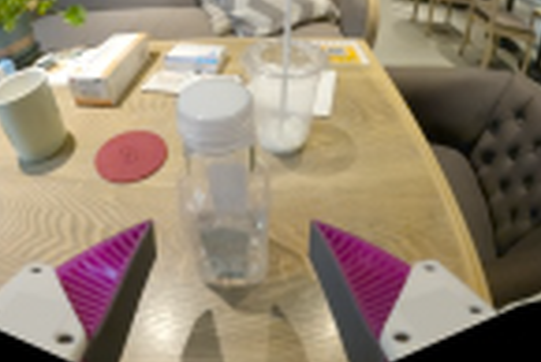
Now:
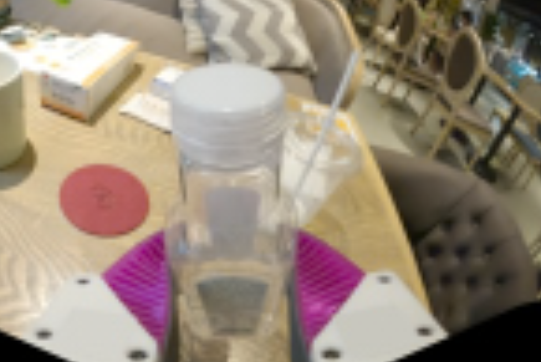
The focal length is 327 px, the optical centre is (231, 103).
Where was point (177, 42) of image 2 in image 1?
[203, 27]
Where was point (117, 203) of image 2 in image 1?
[141, 156]
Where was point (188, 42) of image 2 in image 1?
[213, 25]
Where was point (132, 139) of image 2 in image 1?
[152, 108]
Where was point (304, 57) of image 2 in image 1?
[324, 6]
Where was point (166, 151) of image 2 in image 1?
hidden
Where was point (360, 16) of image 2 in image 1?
out of view
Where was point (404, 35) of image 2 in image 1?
out of view
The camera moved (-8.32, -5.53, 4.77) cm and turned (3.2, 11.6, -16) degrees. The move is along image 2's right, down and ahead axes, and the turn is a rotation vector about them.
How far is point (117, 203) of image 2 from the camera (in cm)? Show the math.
Same point in image 1: (141, 156)
Lens distortion: too large to triangulate
Depth: about 28.8 cm
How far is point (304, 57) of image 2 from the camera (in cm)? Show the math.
Same point in image 1: (324, 6)
Lens distortion: too large to triangulate
Depth: about 121.5 cm
